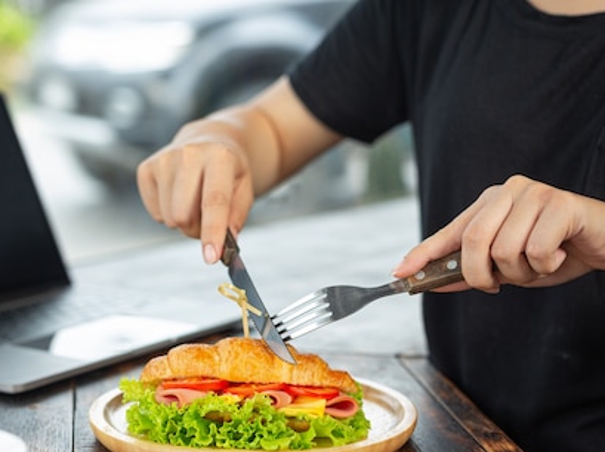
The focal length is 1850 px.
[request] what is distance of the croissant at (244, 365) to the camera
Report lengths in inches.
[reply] Approximately 48.8 inches.
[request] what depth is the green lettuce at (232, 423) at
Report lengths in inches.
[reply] The depth is 46.8 inches.
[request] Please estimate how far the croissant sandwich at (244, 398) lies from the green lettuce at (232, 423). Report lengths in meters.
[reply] It comes to 0.038 meters.
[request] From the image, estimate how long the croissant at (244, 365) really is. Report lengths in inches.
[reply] Estimated 5.3 inches.
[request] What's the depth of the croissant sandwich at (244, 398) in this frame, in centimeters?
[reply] 122.4 centimeters from the camera.
